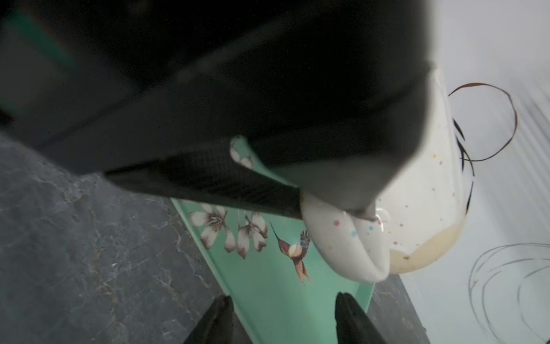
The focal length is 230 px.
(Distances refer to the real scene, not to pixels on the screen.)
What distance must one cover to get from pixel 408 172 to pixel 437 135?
0.019 metres

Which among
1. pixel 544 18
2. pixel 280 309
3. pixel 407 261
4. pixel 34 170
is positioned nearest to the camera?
pixel 407 261

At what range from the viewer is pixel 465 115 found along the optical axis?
38.2 centimetres

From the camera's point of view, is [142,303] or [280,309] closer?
[142,303]

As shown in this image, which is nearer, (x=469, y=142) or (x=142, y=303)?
(x=142, y=303)

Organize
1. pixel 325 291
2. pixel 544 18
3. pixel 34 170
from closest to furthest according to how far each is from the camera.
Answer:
pixel 34 170, pixel 325 291, pixel 544 18

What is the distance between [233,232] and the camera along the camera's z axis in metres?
0.223

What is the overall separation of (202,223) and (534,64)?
501 mm

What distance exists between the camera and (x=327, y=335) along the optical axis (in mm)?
248

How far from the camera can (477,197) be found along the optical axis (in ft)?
1.248

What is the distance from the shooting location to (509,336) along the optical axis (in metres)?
0.366

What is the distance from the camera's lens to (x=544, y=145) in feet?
1.065

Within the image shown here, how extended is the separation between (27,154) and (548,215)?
0.605 m

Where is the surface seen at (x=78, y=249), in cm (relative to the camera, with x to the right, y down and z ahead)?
(-12.5, 4.6, 15.1)

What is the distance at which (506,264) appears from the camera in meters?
0.363

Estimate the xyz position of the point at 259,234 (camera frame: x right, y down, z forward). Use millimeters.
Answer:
(-16, 62, 242)

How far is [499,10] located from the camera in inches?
13.48

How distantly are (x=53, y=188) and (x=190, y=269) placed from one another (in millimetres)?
105

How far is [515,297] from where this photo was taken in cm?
35.9

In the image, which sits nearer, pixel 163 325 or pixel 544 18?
pixel 163 325

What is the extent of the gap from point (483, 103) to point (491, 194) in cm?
14.3

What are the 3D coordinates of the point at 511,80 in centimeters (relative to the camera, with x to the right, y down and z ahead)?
(36.8, -13.3, 34.2)

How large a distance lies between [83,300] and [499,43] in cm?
57.5
